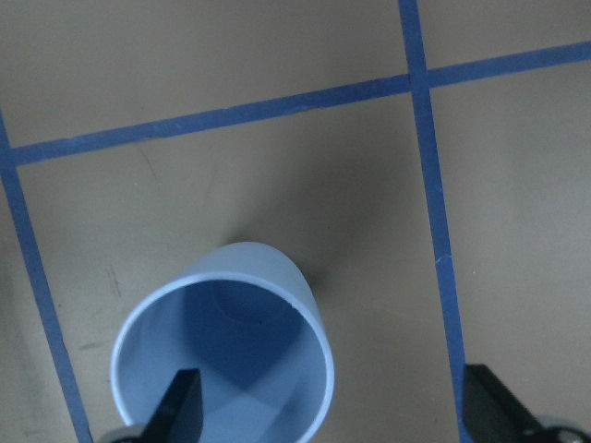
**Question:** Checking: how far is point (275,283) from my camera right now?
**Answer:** Roughly 14.7 cm.

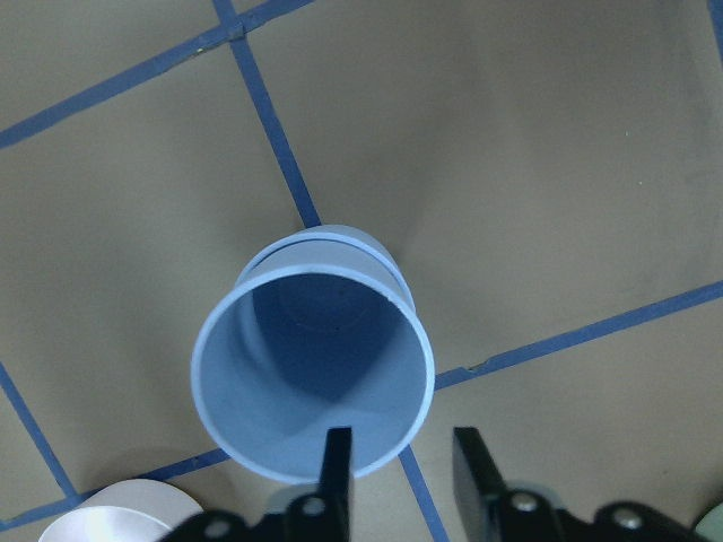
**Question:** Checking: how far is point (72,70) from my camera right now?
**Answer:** Roughly 30.3 cm.

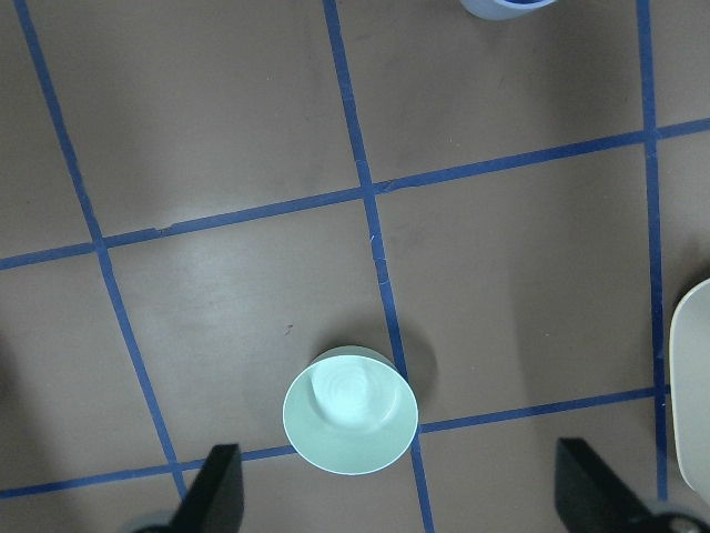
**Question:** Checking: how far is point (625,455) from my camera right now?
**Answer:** Roughly 50.7 cm.

